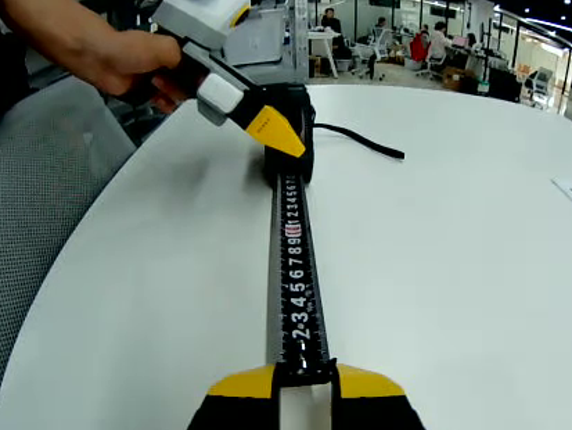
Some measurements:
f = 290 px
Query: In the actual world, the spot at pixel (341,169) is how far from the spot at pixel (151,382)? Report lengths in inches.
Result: approximately 9.9 in
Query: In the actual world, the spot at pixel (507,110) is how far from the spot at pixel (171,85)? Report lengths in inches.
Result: approximately 28.4 in
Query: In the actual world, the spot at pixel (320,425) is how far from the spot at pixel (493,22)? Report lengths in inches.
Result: approximately 253.9 in
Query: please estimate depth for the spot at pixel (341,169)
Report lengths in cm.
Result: approximately 29.3 cm
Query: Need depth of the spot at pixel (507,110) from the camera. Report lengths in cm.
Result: approximately 53.2 cm
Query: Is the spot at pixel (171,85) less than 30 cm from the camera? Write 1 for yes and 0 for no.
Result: 1
